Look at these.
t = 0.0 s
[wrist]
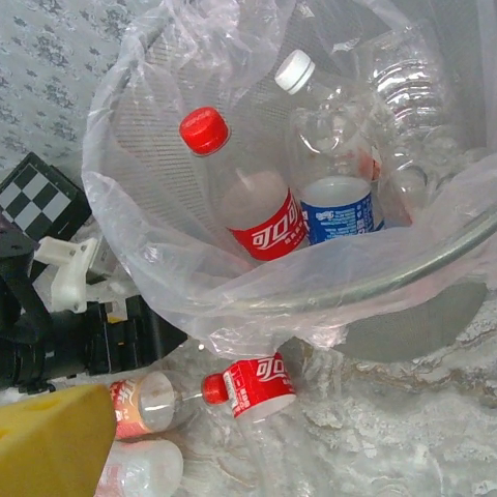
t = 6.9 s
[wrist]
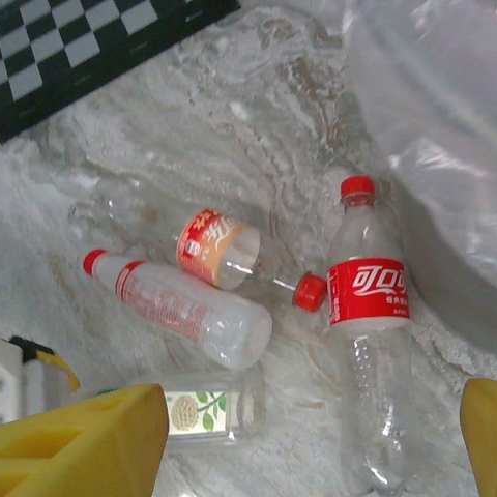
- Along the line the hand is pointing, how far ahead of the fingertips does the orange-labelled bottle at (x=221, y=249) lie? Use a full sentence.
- The forward offset of the orange-labelled bottle at (x=221, y=249) from the gripper's fingertips along the gripper's axis is 23.2 cm.
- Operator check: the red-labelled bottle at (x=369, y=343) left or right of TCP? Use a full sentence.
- Relative to the gripper, the red-labelled bottle at (x=369, y=343) is on the right.
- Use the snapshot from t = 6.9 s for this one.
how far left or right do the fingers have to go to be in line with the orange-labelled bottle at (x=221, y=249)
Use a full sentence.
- For the fingers to line up with the orange-labelled bottle at (x=221, y=249), the hand should shift 7.3 cm to the left.
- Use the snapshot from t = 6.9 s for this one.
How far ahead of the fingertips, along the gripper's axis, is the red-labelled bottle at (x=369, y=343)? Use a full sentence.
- Looking down the gripper's axis, the fingertips are behind the red-labelled bottle at (x=369, y=343) by 16.2 cm.
